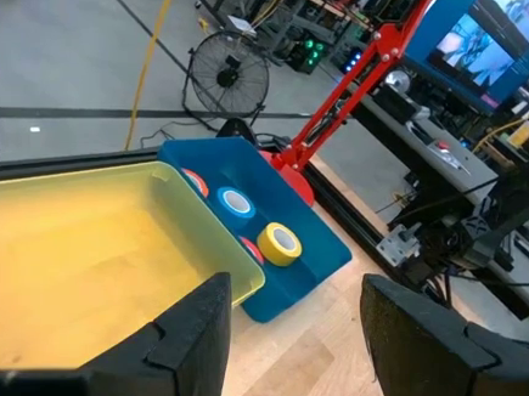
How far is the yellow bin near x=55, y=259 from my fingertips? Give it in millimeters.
326
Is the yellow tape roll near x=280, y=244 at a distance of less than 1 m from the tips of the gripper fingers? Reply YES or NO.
YES.
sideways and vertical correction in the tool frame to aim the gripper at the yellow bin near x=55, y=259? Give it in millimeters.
left: 200 and down: 107
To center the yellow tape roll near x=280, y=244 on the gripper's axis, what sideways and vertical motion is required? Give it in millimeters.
right: 20 and down: 168
